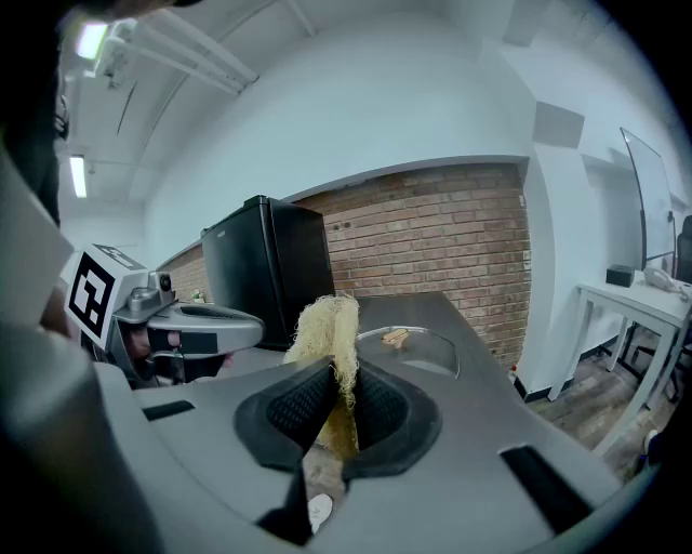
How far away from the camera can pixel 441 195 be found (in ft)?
2.508

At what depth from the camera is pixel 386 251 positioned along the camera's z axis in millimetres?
909

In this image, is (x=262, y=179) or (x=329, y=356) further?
(x=262, y=179)

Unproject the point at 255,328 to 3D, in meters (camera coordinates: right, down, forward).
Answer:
(-0.084, 0.053, 0.141)

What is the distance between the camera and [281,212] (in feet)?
1.623

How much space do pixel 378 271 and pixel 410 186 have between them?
512 mm

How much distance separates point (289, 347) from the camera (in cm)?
47.5

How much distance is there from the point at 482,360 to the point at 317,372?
423 mm

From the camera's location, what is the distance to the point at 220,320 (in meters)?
0.125

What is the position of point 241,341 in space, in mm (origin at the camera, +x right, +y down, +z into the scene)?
(-94, 63, 130)

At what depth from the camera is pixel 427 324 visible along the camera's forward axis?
1.734 ft

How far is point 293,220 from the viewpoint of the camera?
21.70 inches

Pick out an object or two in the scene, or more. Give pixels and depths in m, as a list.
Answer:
- yellow scrubber (330,319): 0.119 m

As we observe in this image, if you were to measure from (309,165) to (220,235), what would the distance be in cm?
62.2

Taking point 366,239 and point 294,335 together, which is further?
point 366,239

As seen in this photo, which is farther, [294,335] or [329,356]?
[294,335]

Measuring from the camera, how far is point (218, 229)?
19.31 inches

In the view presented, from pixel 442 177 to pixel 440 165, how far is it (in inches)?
3.27
